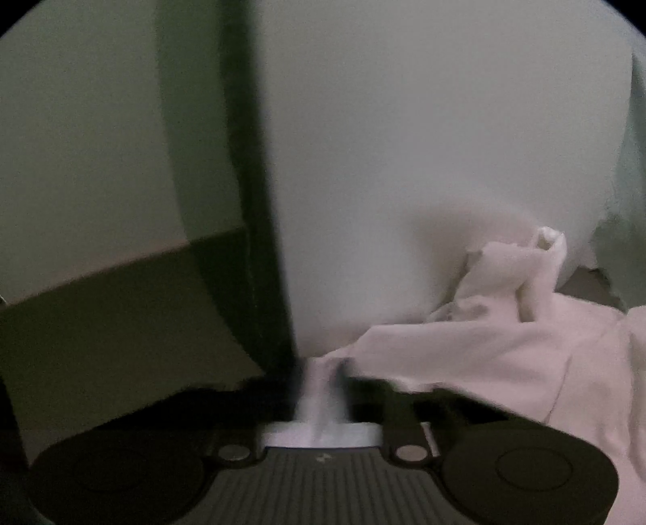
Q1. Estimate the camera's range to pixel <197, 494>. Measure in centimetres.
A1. approx. 4.5 centimeters

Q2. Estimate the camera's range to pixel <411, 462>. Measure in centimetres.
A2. approx. 5.8 centimeters

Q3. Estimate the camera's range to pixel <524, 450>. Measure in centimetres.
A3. approx. 5.3 centimeters

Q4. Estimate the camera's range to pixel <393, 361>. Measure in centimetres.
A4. approx. 17.9 centimeters

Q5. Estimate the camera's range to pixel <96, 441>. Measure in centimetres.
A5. approx. 5.2 centimeters

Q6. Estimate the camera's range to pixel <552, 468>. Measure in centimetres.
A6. approx. 4.5 centimeters

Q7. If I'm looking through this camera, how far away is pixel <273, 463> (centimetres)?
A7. approx. 5.7 centimeters

